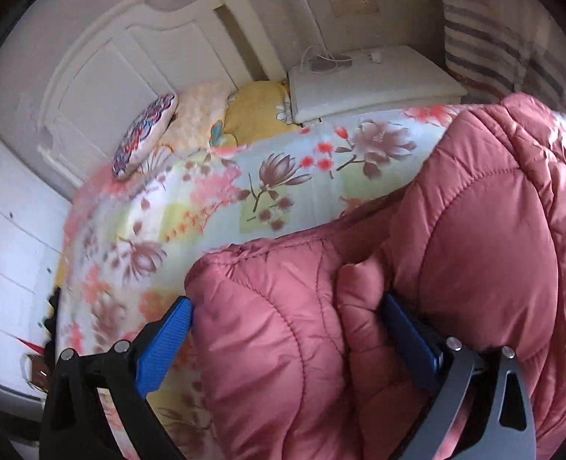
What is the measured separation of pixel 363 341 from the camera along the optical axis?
94mm

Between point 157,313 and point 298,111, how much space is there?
0.551 metres

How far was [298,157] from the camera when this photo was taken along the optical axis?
25.1 centimetres

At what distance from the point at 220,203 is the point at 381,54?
0.791 m

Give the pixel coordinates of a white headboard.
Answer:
[113, 65]

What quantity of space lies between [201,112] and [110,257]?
0.567m

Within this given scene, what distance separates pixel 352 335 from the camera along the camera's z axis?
0.326 ft

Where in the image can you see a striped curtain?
(510, 39)

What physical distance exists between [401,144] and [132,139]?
2.440ft

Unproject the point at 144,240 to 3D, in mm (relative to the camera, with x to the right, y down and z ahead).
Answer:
(-167, 12, 242)

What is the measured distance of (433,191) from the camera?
3.66 inches

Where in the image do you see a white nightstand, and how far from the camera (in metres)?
(369, 83), 0.511 metres

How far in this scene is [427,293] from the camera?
3.55 inches

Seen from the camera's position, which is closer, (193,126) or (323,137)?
(323,137)

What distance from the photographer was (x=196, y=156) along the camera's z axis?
293 millimetres

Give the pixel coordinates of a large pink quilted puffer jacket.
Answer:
(491,228)

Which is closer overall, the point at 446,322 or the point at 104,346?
the point at 446,322

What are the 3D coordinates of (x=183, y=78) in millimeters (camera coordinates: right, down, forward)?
(-391, -593, 692)

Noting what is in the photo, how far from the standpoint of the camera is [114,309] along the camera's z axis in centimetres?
20.2

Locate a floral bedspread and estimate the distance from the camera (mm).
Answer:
[220, 198], 266 mm

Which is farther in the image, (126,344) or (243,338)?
(243,338)

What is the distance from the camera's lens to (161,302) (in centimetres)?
21.0
